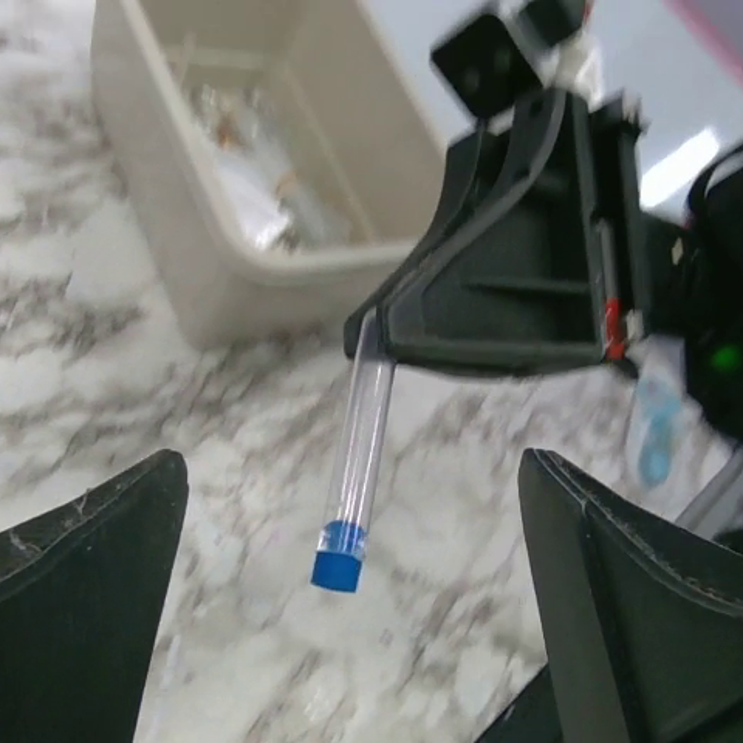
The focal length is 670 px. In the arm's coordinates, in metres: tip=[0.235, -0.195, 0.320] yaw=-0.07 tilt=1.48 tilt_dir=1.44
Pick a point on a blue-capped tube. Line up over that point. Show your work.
Blue-capped tube: at (342, 537)
Where the gripper would land: (85, 679)
Offset right in the picture ≈ 0.011 m
Offset up in the picture ≈ -0.006 m (measured parallel to the ground, though from here the point appears above the landing spot)
Picture right, in the arm's axes = (cos(yaw), sin(yaw)) = (cos(-0.07), sin(-0.07)) = (0.998, -0.070)
Picture up, in the arm's axes = (-sin(yaw), cos(yaw)) = (0.070, 0.998)
Move = offset right × picture right + offset up × picture up = 0.011 × (0.998, -0.070) + (-0.006) × (0.070, 0.998) = (0.011, -0.007) m
Target = tip + move = (0.235, -0.195) + (0.011, -0.007) = (0.246, -0.202) m
Length of the move = √(0.011² + (-0.007)²) = 0.013 m
Lined up before the move (within 0.02 m)? 0.013 < 0.02, so yes
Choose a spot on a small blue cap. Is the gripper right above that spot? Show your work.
Small blue cap: at (335, 576)
Where the gripper would land: (85, 679)
Offset right in the picture ≈ 0.012 m
Offset up in the picture ≈ -0.014 m (measured parallel to the ground, though from here the point appears above the landing spot)
Picture right, in the arm's axes = (cos(yaw), sin(yaw)) = (cos(-0.07), sin(-0.07)) = (0.998, -0.070)
Picture up, in the arm's axes = (-sin(yaw), cos(yaw)) = (0.070, 0.998)
Move = offset right × picture right + offset up × picture up = 0.012 × (0.998, -0.070) + (-0.014) × (0.070, 0.998) = (0.011, -0.015) m
Target = tip + move = (0.235, -0.195) + (0.011, -0.015) = (0.246, -0.210) m
Length of the move = √(0.011² + (-0.015)²) = 0.019 m
Lined up (within 0.02 m)? 0.019 < 0.02, so yes
